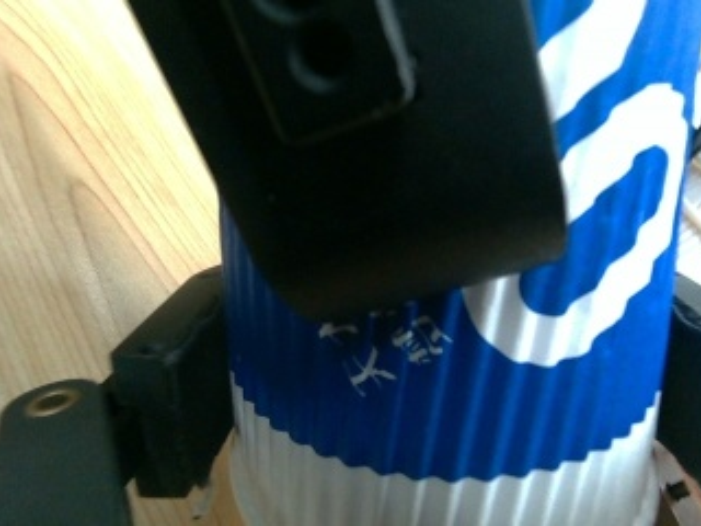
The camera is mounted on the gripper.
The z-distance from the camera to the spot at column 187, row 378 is 67 millimetres.
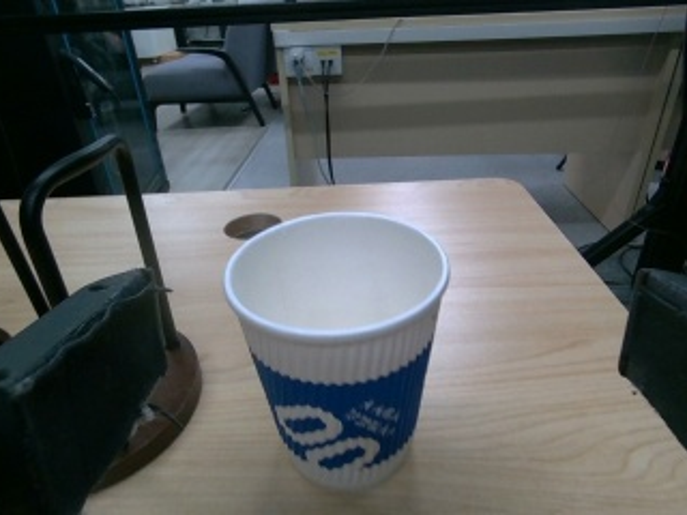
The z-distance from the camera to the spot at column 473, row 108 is 1443 millimetres.
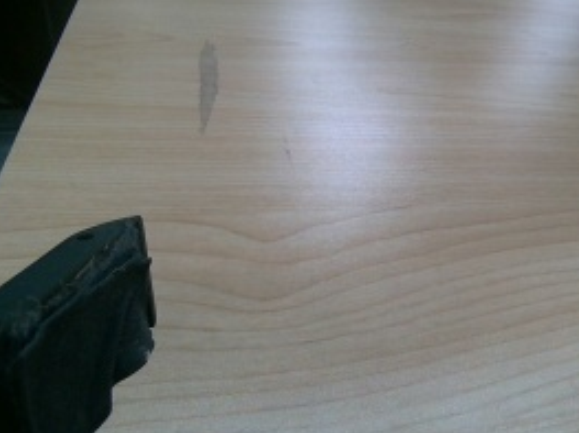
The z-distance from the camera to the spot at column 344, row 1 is 351 millimetres.
